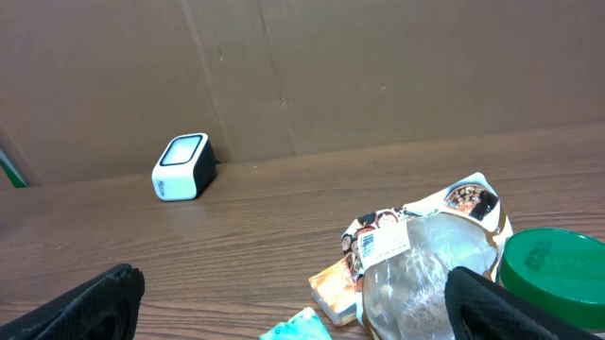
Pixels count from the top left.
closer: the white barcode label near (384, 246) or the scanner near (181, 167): The white barcode label
